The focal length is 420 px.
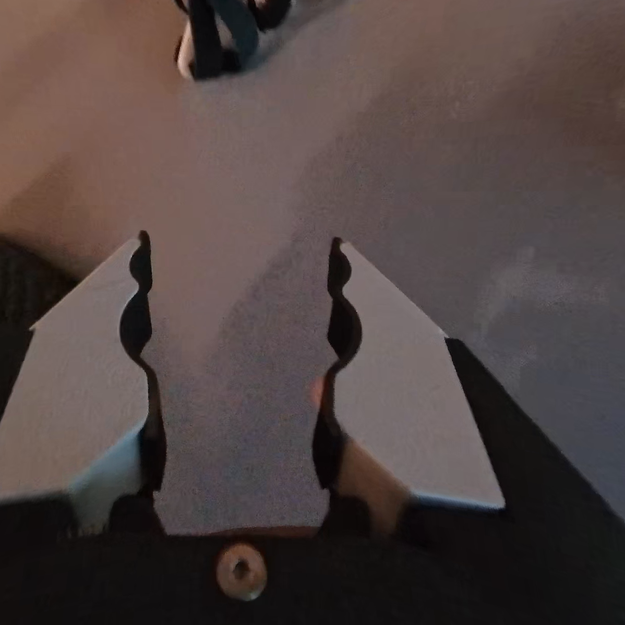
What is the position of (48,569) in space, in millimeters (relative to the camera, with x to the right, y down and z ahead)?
(-32, 30, 48)

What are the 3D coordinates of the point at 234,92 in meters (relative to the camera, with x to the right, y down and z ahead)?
(-0.066, -0.183, 0.323)

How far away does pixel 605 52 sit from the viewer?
0.933ft

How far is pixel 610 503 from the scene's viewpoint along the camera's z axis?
210 mm

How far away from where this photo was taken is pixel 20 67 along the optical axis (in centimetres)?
38.5

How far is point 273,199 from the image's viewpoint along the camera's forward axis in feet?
0.932

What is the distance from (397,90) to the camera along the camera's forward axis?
0.299 metres

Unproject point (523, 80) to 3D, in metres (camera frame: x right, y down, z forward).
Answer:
(0.132, -0.154, 0.287)

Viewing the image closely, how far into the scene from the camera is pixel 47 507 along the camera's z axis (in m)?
0.057

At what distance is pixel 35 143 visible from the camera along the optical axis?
1.118 feet

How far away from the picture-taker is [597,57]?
0.934ft

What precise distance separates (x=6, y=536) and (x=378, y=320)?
0.255 feet

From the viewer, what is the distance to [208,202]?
29.1 cm
